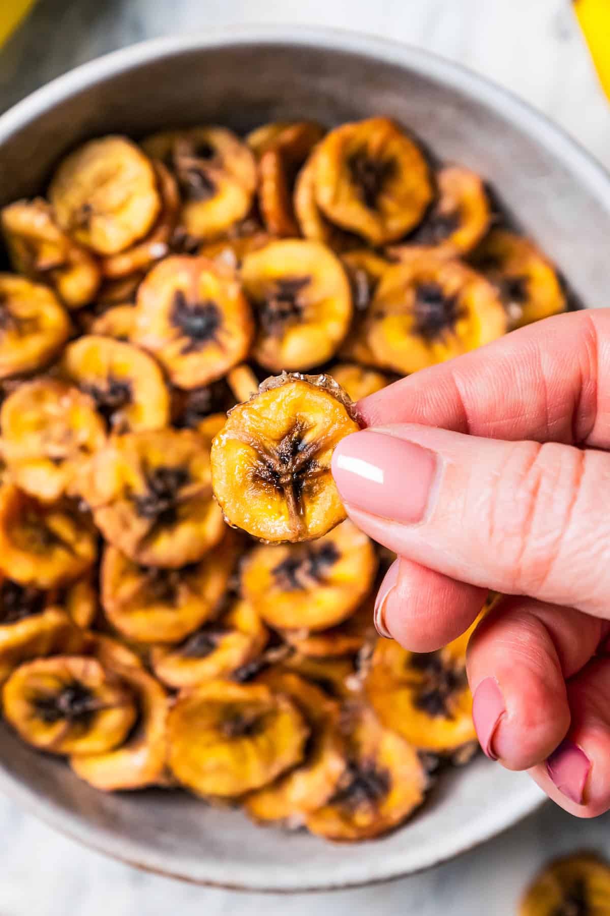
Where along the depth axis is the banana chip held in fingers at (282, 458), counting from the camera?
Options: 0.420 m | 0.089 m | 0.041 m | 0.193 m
0.193 m
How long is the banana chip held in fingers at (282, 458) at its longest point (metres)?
0.025 m
